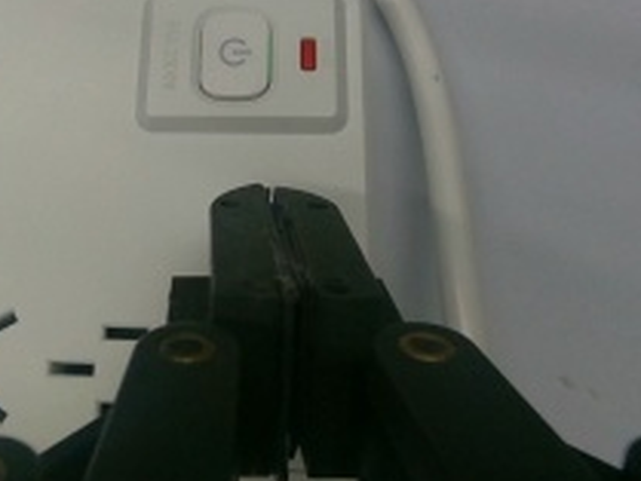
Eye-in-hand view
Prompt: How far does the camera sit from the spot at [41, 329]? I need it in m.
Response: 0.112 m

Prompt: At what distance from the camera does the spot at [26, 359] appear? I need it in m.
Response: 0.110 m

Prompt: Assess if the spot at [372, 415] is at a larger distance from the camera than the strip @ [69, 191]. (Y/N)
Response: N

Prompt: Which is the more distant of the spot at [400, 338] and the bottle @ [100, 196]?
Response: bottle not found

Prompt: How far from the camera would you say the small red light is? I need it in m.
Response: 0.124 m

